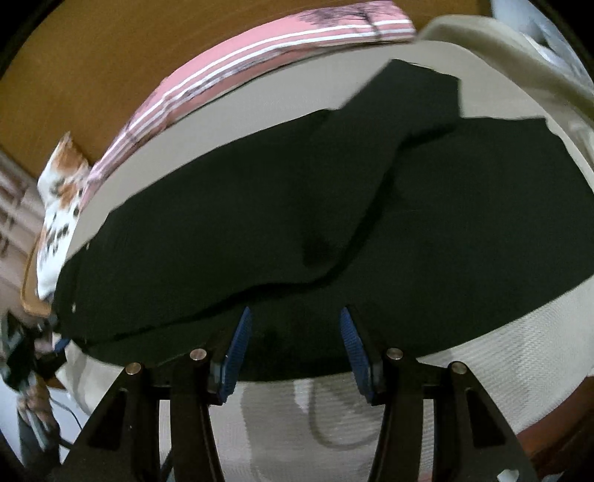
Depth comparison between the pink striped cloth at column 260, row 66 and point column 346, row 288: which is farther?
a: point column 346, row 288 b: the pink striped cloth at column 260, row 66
b

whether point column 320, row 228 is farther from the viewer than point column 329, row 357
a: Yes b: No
a

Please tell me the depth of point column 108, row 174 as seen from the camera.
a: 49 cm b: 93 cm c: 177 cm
a

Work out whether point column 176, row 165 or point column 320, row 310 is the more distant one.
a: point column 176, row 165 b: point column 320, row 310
a

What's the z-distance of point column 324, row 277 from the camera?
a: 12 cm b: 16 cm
b

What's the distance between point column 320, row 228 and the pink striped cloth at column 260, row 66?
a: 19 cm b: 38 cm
b

